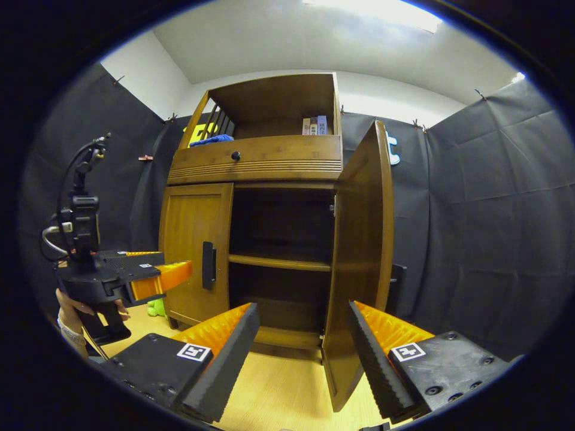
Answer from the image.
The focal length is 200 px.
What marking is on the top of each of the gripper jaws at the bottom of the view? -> A black and white square marker
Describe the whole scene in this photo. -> A brown wooden cabinet stands on a pale wood-look floor, with its right door swung open to show empty shelves and its left door shut. Dark fabric hangs around the walls, and a few small items sit in the open compartment at the top of the cabinet. Two gripper jaws with orange parts reach in from the bottom, and another black and orange gripper device is on the left with a hand near it.
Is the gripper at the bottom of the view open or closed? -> Open
What depth does the camera see the spot at <372, 149> at? Roughly is fine. -> 19 centimeters or so.
